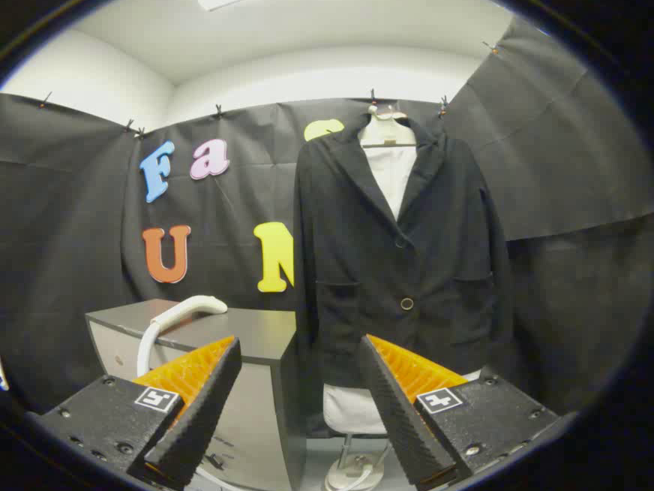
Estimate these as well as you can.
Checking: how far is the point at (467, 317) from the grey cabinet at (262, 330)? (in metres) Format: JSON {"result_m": 0.414}
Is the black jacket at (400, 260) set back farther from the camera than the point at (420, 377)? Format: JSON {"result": true}
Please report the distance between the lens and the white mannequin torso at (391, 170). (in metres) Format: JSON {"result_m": 0.471}
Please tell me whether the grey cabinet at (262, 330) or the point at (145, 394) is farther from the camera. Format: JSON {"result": "grey cabinet at (262, 330)"}
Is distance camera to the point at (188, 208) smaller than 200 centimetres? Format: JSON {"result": true}
